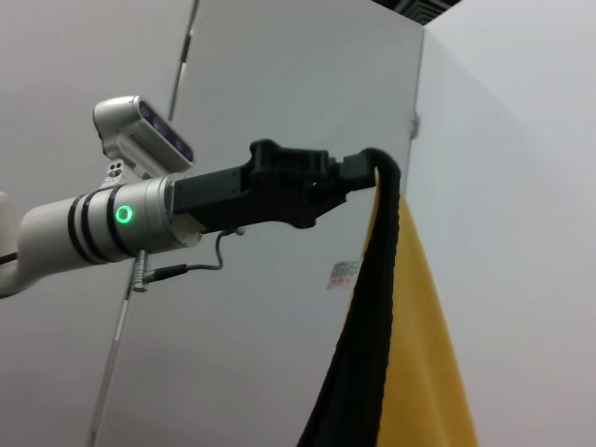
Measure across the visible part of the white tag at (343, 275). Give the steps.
Physical size: about 4.1 cm
Edges: (343, 260), (344, 287)
Apparent size = sqrt((344 - 343)^2 + (287 - 260)^2) = 27 px
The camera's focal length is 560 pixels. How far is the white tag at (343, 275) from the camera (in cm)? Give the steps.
Distance = focal length * physical size / apparent size = 560 * 4.1 / 27 = 85.0 cm
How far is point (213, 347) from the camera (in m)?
0.756
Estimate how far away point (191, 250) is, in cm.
77.7
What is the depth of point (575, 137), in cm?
69.7
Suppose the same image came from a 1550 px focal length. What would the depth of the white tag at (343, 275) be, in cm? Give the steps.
Distance = focal length * physical size / apparent size = 1550 * 4.1 / 27 = 235.4 cm
